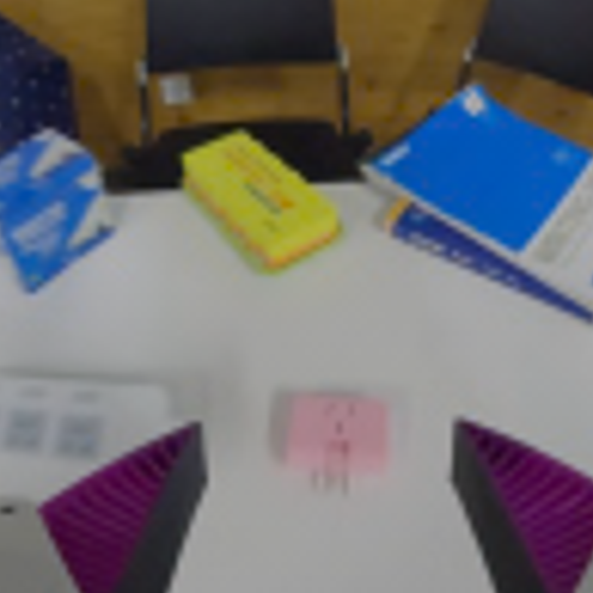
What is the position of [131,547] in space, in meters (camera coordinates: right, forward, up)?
(-0.036, 0.102, -0.054)

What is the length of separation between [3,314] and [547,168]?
563mm

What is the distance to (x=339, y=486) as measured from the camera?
0.343 meters

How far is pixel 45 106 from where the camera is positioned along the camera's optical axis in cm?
108.7

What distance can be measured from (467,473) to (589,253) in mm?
373

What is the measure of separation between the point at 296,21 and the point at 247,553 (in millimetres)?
1079

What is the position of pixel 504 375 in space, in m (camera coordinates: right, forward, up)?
(0.160, 0.392, -0.065)

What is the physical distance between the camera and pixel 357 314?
1.428ft

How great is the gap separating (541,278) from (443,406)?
147mm

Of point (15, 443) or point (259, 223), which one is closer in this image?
point (15, 443)

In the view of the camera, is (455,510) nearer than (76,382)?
Yes

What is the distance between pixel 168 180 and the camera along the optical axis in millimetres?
1087

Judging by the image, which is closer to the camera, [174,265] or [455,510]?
[455,510]

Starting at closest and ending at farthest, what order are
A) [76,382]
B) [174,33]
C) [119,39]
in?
[76,382] → [174,33] → [119,39]

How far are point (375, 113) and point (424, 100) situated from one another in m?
0.161

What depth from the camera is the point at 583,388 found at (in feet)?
1.248

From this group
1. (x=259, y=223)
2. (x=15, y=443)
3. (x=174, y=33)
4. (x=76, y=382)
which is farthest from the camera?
(x=174, y=33)

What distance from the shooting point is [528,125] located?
561 millimetres

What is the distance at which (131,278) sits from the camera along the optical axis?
18.21 inches

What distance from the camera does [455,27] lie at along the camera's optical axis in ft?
4.462

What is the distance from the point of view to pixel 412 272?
465mm

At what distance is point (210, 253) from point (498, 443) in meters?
0.375

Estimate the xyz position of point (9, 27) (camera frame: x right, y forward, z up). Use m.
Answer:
(-0.724, 1.052, 0.630)
